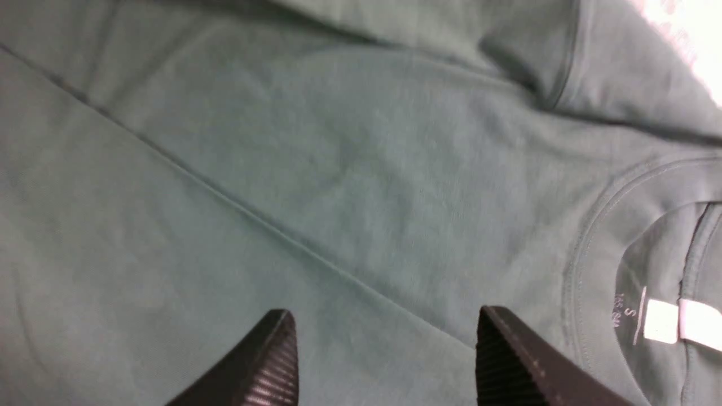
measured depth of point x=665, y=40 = 28.2 cm
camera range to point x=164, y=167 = 25.1 cm
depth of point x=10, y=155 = 24.0 cm
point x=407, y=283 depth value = 26.3 cm
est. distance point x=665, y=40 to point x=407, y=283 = 19.5 cm
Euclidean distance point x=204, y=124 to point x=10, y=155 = 8.8 cm
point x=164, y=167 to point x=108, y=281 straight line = 5.9 cm
